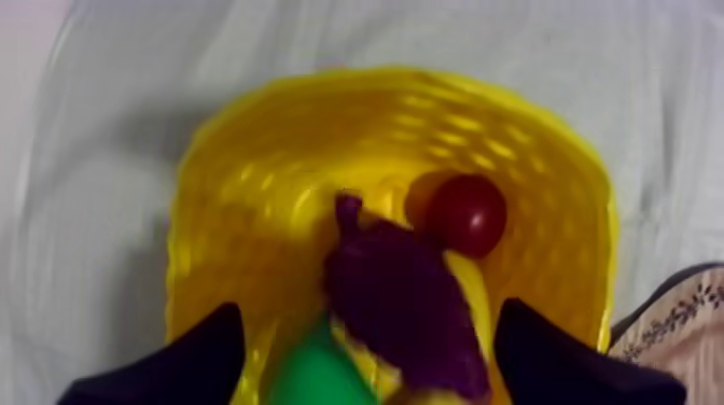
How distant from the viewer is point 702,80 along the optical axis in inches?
11.19

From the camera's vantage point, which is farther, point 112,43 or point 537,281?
point 112,43

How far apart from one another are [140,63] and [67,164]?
103 millimetres

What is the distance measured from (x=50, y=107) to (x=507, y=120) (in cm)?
35.4

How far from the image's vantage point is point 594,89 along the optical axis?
0.935ft

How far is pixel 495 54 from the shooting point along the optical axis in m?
0.287

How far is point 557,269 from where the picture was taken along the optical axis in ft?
0.646

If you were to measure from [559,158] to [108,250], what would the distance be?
1.007 feet

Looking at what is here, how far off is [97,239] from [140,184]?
0.058 m

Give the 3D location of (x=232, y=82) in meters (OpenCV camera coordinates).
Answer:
(-0.094, -0.090, 0.283)

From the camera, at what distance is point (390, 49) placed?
28.9 centimetres

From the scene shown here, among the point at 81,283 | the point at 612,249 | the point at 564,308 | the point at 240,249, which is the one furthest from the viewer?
the point at 81,283

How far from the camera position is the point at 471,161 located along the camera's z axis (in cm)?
23.3

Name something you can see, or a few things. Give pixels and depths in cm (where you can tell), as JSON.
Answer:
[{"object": "small red fruit", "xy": [468, 213], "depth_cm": 23.4}, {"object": "green pear", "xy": [311, 376]}, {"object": "yellow basket", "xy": [270, 162], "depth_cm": 21.6}]

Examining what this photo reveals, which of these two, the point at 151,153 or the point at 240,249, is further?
the point at 151,153

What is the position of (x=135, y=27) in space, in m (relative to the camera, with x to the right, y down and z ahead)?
(-0.187, -0.148, 0.284)

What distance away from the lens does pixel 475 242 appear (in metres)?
0.236

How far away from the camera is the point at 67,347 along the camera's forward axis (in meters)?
0.268
